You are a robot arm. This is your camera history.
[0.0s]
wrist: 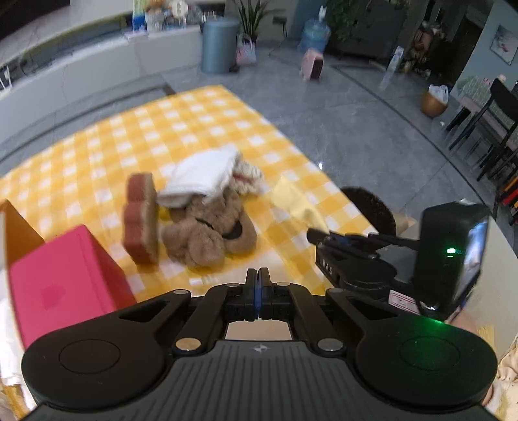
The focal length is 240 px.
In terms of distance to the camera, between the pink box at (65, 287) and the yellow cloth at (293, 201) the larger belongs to the yellow cloth.
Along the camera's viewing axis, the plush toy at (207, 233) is 29.0 cm out.
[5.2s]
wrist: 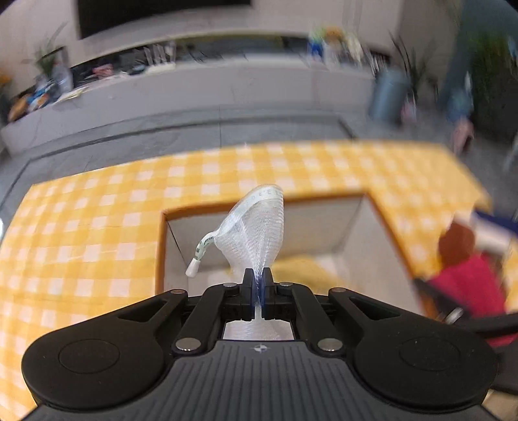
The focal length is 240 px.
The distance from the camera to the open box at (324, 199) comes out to 24.1 cm.
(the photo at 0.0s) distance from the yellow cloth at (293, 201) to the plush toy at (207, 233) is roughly 10.9 cm
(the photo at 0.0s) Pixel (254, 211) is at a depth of 37.0 cm.
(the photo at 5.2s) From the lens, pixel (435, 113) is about 183.2 cm away.
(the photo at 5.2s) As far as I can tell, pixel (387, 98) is 133.1 cm from the camera.
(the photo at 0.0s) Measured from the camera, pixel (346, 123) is 133.0 cm away.
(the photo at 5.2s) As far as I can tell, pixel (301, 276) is 28.4 cm from the camera.
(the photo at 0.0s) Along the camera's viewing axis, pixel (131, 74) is 122.8 cm out.
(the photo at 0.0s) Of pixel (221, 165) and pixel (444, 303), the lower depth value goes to pixel (444, 303).
